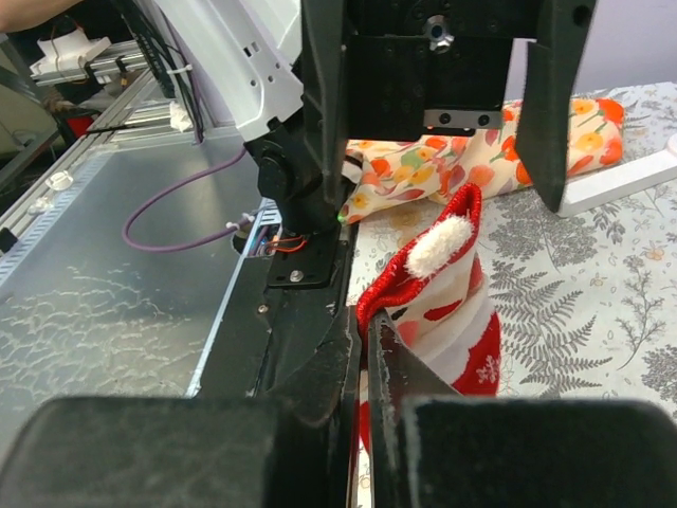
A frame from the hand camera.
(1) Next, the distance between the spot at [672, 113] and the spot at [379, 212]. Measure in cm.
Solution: 40.7 centimetres.
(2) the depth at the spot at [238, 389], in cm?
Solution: 41.6 centimetres.
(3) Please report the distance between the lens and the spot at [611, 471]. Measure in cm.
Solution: 2.9 centimetres.
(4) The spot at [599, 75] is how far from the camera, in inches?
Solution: 26.3 inches.
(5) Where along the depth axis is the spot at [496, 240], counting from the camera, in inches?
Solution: 18.8 inches.
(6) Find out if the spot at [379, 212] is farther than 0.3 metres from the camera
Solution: Yes.
